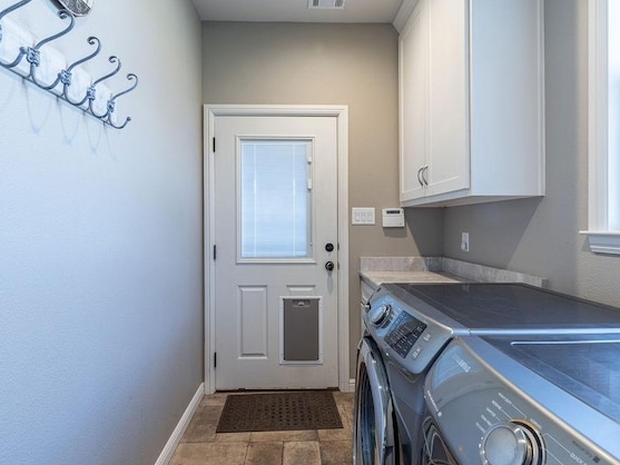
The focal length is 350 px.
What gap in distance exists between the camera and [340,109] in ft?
8.05

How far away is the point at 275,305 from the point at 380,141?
1386mm

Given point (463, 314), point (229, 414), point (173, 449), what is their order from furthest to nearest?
point (229, 414) → point (173, 449) → point (463, 314)

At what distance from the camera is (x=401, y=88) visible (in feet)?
7.83

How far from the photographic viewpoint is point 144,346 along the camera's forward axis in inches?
56.3

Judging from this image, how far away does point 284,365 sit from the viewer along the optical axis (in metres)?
2.47

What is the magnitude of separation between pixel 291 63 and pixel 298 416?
7.70ft

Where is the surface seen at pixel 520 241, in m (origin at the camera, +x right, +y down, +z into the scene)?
(0.98, 0.04, 1.67)

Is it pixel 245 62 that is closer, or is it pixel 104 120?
pixel 104 120

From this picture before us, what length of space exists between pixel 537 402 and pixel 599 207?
40.8 inches

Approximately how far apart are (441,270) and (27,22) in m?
2.43

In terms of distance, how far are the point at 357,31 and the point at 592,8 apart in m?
1.53

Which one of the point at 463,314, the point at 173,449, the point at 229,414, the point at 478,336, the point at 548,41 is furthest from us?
the point at 229,414

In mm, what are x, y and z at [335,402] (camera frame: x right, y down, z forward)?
(166, 1126, 2309)

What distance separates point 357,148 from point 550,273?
1416mm

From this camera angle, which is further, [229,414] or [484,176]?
[229,414]

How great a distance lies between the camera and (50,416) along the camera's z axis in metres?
0.85

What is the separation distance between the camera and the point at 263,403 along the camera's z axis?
7.50 feet

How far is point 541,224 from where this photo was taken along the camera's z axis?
1.53 metres

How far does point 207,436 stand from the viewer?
193 cm

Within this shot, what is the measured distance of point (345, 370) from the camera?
2458 millimetres

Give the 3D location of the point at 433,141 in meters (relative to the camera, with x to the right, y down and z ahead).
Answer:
(0.65, -0.48, 1.86)
